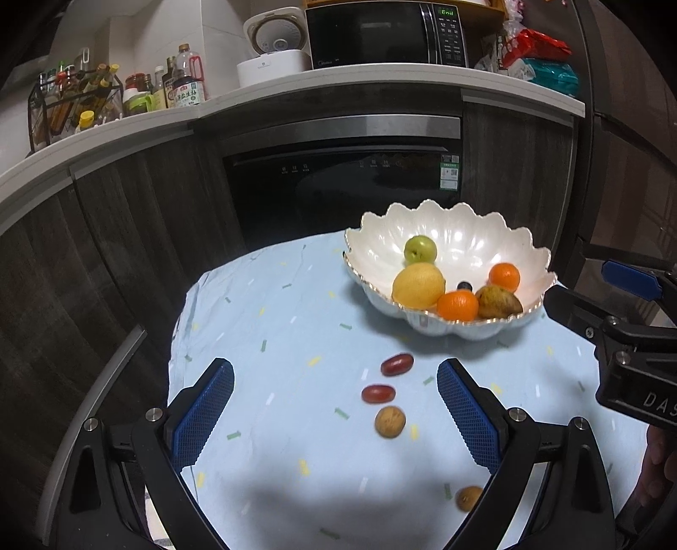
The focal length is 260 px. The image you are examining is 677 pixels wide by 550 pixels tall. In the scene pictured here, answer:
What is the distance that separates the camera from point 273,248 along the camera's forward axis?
46.8 cm

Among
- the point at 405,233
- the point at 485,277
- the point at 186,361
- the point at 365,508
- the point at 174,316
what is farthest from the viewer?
the point at 174,316

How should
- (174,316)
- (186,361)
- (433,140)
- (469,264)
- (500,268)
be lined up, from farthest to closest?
1. (174,316)
2. (433,140)
3. (469,264)
4. (500,268)
5. (186,361)

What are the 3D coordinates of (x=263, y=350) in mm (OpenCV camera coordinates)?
(-81, 72, 278)

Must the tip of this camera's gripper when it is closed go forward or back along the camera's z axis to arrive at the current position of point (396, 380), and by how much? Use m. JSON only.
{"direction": "forward", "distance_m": 0.106}

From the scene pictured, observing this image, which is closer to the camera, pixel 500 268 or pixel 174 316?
pixel 500 268

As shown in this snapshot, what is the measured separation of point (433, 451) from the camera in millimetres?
172

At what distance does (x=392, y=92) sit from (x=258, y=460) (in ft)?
2.080

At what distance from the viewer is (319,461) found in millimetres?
177

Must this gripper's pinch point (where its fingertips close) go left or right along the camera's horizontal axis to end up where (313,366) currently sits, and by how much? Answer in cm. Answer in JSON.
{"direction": "left", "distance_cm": 2.2}

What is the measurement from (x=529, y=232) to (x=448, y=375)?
0.335 metres

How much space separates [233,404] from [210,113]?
24.90 inches

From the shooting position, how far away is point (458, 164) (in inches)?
19.22

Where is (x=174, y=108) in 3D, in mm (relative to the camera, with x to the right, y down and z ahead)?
(-361, -401, 395)

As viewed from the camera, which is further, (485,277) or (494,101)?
(494,101)

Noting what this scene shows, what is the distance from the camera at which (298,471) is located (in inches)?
6.69

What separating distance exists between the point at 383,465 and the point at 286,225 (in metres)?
0.619

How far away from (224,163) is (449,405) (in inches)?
28.00

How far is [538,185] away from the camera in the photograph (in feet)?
1.496

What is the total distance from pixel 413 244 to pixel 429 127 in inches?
12.49

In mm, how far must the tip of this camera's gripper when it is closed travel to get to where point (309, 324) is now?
181

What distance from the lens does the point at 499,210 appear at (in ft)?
1.736

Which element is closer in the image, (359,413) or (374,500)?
(374,500)

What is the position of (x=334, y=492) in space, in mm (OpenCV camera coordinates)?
(0, 158, 155)

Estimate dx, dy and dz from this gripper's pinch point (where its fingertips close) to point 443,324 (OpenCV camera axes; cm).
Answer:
(9.5, -0.2, 8.2)

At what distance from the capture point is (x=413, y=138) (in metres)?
0.479

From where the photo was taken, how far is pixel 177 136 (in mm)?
453
